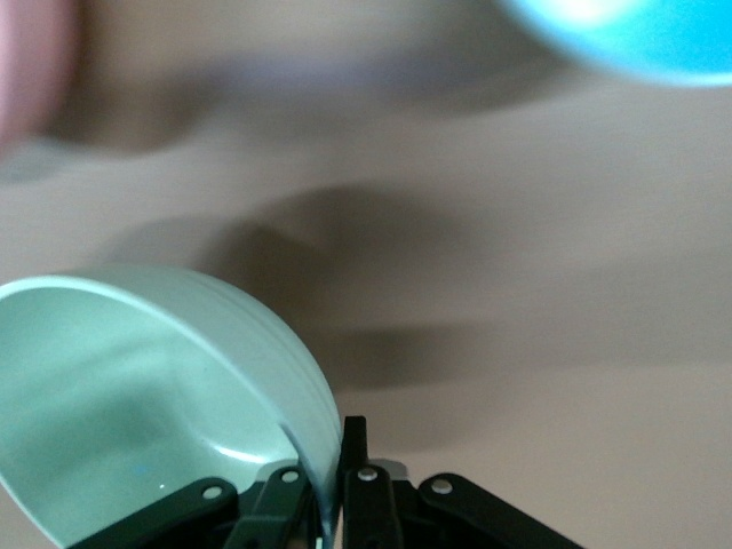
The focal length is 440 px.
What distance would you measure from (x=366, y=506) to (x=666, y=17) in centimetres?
14.5

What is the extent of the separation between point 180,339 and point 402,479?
105 mm

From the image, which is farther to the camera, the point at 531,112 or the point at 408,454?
the point at 408,454

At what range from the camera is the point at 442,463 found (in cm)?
22.4

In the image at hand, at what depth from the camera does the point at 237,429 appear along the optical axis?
0.195 metres

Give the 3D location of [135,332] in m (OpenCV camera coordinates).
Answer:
(-0.091, 0.022, 0.172)

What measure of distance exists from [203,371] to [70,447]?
54mm

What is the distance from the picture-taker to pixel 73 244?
0.205 meters

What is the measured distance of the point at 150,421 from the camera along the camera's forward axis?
0.188 m

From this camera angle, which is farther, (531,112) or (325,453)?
(531,112)

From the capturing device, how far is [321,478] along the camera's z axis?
0.116 m

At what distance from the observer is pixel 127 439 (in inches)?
7.17

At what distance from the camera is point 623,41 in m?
0.118

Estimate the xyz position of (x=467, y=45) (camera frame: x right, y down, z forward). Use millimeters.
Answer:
(34, -80, 152)

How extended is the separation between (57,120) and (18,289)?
0.101m

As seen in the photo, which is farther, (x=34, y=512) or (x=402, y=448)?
(x=402, y=448)

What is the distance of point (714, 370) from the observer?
17.8 cm

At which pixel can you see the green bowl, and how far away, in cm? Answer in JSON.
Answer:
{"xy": [137, 400], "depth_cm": 18.4}
